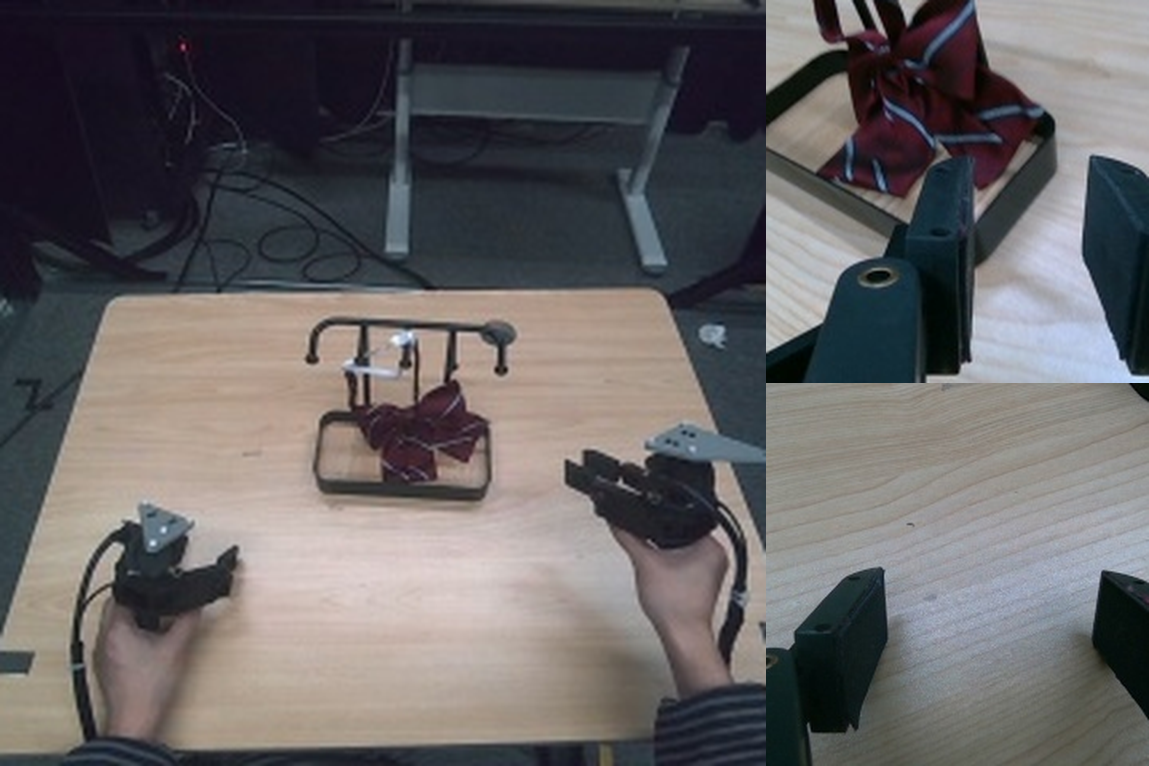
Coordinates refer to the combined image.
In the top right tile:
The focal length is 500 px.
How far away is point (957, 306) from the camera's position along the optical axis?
3.02 inches

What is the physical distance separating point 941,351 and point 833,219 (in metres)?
0.23

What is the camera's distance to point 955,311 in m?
0.08

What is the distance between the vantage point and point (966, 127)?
10.50 inches

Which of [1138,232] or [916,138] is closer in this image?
[1138,232]

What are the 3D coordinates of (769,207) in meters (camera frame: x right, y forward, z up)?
(-0.114, 0.313, -0.010)

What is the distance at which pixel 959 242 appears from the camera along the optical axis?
7.5 centimetres

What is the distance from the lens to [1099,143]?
11.22 inches

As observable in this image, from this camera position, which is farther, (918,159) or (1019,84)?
(1019,84)

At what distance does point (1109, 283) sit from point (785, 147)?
0.29 m

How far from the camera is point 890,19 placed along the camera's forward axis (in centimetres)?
25.7

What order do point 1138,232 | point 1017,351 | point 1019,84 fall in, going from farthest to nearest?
point 1019,84
point 1017,351
point 1138,232

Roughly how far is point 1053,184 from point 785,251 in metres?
0.15

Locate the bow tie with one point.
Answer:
(921, 99)

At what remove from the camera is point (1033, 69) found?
1.133 feet

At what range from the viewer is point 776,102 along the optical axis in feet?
1.15

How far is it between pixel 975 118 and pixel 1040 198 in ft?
0.18

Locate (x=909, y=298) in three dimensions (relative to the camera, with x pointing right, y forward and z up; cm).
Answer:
(-0.6, 6.7, -1.4)
